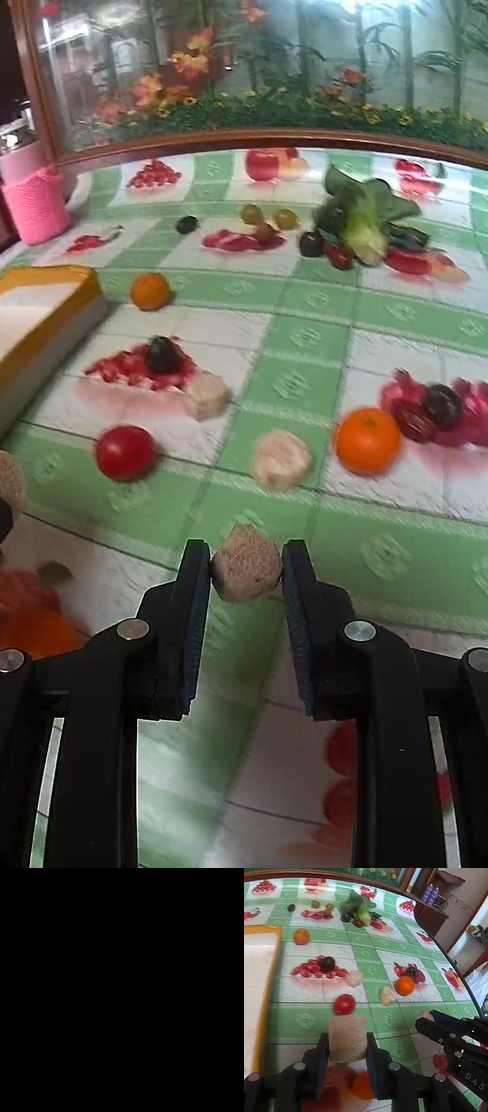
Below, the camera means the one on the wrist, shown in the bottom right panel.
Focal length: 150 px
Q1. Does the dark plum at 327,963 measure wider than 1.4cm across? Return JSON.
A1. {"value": true}

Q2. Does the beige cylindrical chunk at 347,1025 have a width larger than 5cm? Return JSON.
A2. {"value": false}

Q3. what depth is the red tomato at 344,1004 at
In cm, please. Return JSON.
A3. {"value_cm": 19.5}

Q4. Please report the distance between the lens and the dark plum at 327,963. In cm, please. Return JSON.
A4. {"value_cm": 23.6}

